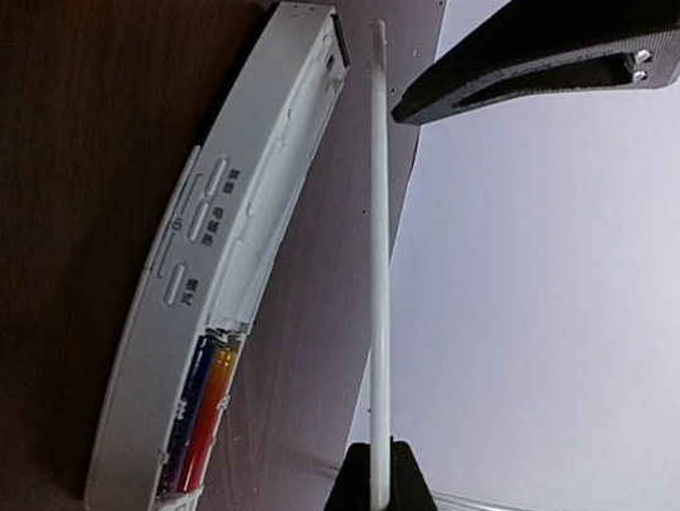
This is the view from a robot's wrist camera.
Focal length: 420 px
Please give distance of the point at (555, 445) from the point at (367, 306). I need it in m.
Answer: 0.516 m
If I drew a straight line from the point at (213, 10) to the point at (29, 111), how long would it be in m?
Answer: 0.056 m
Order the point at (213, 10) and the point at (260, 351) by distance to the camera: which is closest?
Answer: the point at (213, 10)
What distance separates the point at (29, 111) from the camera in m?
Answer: 0.055 m
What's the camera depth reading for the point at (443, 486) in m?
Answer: 0.776 m
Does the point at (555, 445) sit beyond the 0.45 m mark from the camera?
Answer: yep
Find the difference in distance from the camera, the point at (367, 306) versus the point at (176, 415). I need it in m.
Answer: 0.408 m
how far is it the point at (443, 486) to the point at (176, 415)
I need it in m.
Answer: 0.858 m
